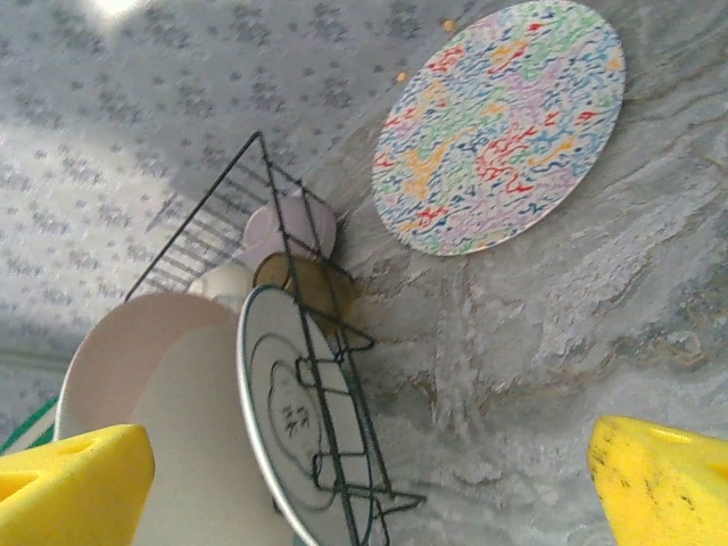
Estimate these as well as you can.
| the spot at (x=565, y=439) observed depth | 29 cm |
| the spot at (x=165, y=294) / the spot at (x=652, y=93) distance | 40 cm |
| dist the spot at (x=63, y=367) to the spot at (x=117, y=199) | 48 cm |
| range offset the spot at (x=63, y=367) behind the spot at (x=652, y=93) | 57 cm |
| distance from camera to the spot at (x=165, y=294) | 35 cm |
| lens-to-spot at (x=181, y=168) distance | 61 cm |
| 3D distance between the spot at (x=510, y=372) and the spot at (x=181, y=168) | 51 cm |
